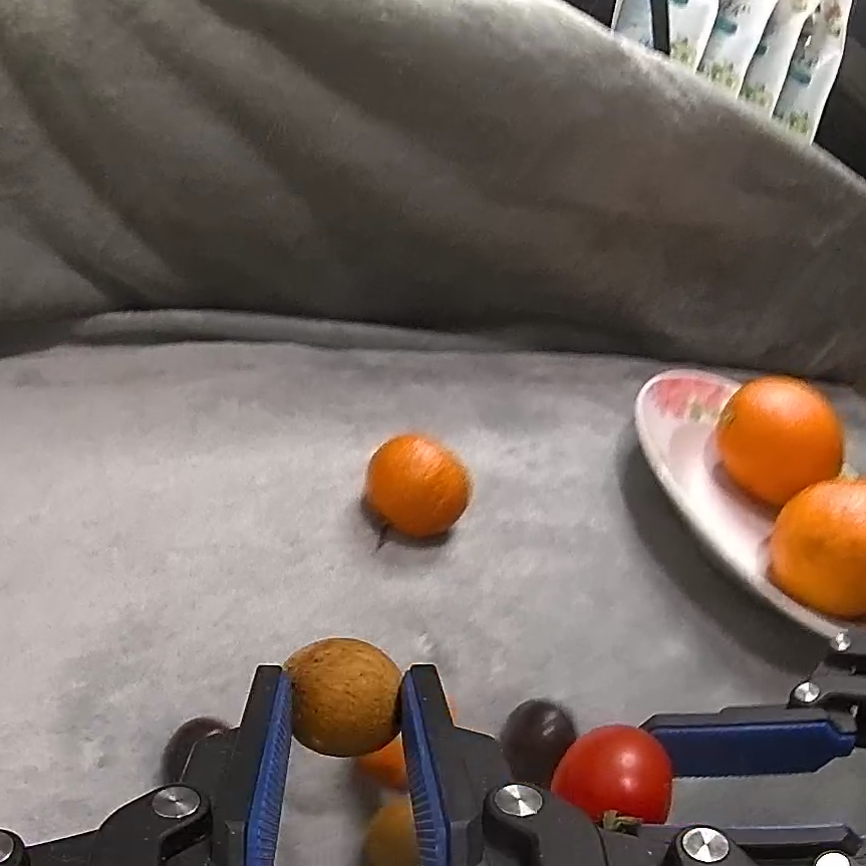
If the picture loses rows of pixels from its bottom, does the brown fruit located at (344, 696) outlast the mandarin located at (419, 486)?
no
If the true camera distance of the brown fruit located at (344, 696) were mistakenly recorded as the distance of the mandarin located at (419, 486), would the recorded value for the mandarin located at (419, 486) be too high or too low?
too low
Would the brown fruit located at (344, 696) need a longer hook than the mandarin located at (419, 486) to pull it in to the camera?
no
